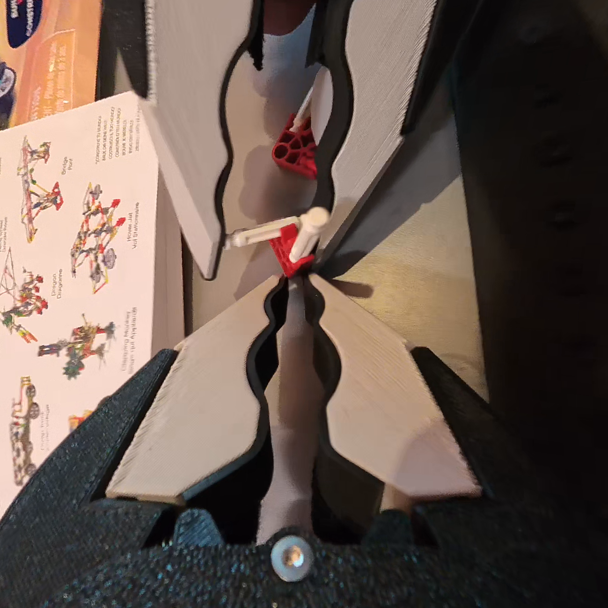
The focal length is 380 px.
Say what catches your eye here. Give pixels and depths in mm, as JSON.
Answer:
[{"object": "printed toy box", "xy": [12, 28], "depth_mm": 239}, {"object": "big fold-out instruction sheet", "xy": [12, 257], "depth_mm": 187}, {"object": "small red connector", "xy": [291, 252], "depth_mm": 134}]

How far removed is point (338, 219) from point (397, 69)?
46 millimetres

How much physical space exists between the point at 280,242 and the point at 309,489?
9.6 centimetres

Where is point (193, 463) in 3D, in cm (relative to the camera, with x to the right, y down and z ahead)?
(-2.0, 2.9, 6.7)

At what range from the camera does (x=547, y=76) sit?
13.0cm

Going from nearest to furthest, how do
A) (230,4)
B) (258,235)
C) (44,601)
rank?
(44,601), (230,4), (258,235)

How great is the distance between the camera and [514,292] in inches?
4.84

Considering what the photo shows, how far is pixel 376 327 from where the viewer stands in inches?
4.05

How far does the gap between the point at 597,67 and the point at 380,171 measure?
7.6 centimetres

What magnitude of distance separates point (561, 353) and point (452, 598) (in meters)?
0.09

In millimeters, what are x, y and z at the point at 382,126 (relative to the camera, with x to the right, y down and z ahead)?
(24, -54, 118)

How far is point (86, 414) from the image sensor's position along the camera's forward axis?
0.15 meters

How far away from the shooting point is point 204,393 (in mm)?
82

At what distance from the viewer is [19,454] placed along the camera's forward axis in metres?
0.17

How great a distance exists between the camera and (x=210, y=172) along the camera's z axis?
4.50 inches

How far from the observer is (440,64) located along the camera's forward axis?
0.365ft

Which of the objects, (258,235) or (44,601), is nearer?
(44,601)
